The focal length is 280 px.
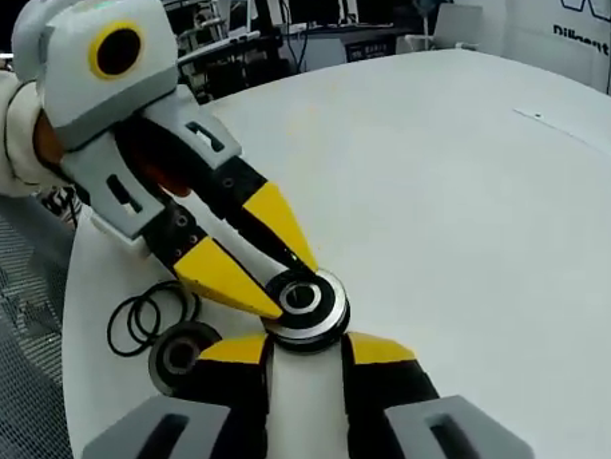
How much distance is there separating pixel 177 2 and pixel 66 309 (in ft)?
16.56

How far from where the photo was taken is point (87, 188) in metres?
0.10

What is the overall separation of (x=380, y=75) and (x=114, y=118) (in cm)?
51.6

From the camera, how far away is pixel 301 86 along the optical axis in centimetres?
49.1

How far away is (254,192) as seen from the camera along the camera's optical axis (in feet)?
0.43

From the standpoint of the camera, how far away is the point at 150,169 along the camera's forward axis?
14.9cm

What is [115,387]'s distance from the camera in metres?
0.11

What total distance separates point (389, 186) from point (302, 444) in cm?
18.3

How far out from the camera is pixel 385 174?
0.737 ft

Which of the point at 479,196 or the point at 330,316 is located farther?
the point at 479,196

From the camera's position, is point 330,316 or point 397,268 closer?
point 330,316

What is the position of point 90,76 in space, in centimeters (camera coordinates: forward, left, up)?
(8.2, 9.3, 6.3)

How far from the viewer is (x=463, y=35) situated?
1.51 meters

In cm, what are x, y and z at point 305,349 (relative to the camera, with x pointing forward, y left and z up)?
(12.1, 0.0, -5.5)

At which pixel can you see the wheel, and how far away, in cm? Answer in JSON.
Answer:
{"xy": [308, 304], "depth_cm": 12.6}

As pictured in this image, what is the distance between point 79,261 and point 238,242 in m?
0.16

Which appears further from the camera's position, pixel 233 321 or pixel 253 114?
pixel 253 114

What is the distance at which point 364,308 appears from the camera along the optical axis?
13.9cm
